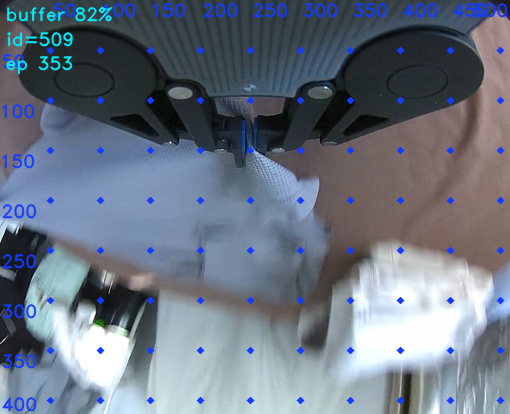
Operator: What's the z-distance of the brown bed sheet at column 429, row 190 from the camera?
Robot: The distance from the camera to the brown bed sheet at column 429, row 190 is 23.9 centimeters.
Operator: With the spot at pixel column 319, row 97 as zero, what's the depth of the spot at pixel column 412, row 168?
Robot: The spot at pixel column 412, row 168 is more remote from the camera than the spot at pixel column 319, row 97 by 16.3 centimeters.
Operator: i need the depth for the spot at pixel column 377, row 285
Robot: The spot at pixel column 377, row 285 sits 26.9 centimeters from the camera.
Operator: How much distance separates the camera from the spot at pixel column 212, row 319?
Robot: The spot at pixel column 212, row 319 lies at roughly 83.8 centimeters from the camera.
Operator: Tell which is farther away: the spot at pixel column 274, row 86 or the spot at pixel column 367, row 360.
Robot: Of the spot at pixel column 274, row 86 and the spot at pixel column 367, row 360, the camera is farther from the spot at pixel column 367, row 360.
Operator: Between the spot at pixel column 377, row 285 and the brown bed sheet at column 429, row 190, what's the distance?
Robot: A string stretched from the spot at pixel column 377, row 285 to the brown bed sheet at column 429, row 190 would measure 14.1 centimeters.
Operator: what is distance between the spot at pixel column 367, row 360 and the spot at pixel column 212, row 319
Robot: In the real scene, the spot at pixel column 367, row 360 and the spot at pixel column 212, row 319 are separated by 68.7 centimeters, point to point.
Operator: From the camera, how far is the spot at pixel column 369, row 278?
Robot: The depth of the spot at pixel column 369, row 278 is 27.7 centimeters.
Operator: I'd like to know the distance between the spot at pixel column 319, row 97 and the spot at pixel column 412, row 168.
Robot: Taking depth into account, the spot at pixel column 319, row 97 and the spot at pixel column 412, row 168 are 23.4 centimeters apart.
